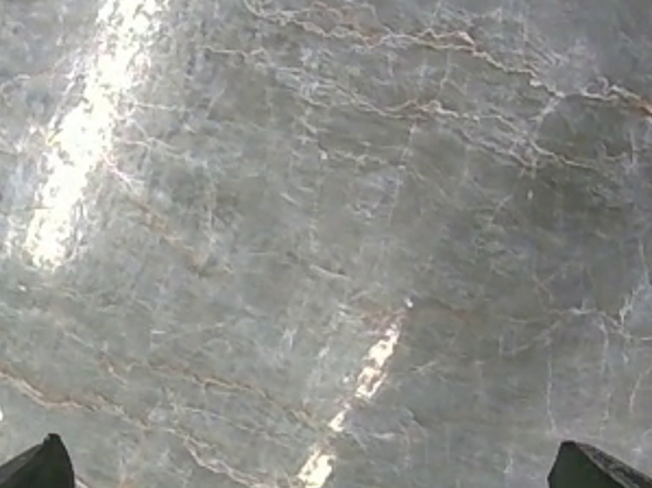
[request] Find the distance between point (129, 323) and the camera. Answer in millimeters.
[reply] roughly 276 mm
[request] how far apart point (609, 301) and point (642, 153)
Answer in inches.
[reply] roughly 1.7 in
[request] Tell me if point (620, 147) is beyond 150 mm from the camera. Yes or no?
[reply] yes
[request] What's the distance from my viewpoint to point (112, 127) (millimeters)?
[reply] roughly 260 mm
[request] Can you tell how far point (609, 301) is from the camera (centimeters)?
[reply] roughly 24.9 cm
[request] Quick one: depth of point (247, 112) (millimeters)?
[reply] roughly 252 mm
